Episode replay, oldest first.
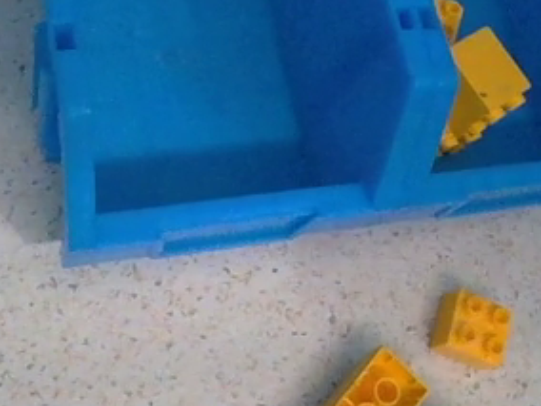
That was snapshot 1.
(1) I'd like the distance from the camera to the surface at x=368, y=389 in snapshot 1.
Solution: Around 14.2 in.
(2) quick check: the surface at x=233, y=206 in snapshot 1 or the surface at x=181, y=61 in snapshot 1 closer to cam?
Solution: The surface at x=233, y=206 in snapshot 1 is closer.
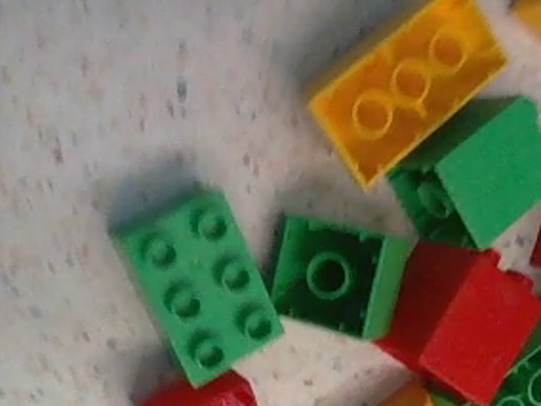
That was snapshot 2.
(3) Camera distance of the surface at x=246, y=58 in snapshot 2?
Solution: That's 9.0 in.
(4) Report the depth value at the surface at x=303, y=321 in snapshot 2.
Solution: It's 8.8 in away.
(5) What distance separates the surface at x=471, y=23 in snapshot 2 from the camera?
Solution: Looks like 9.2 in.
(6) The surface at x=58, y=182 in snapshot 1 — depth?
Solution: That's 14.3 in.
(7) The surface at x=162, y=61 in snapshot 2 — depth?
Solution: 8.5 in.
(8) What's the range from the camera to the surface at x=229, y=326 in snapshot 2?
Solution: Somewhere near 8.3 in.
